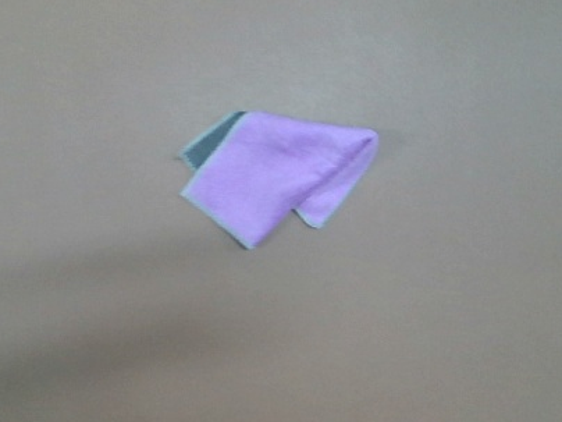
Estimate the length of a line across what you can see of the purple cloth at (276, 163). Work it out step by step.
True span ≈ 13.0 cm
Edges: (265, 237), (284, 117)
Apparent span = √((284 − 265)² + (237 − 117)²) = 121 px
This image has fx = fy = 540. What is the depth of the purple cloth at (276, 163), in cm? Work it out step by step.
Distance from the camera = focal length × true span ÷ apparent span = 540 × 13.0 ÷ 121 = 58.0 cm
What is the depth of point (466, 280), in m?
0.616
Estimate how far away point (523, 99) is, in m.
0.592
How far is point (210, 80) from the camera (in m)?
0.570
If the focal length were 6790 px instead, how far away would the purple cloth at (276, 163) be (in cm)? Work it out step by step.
Distance from the camera = focal length × true span ÷ apparent span = 6790 × 13.0 ÷ 121 = 729.5 cm
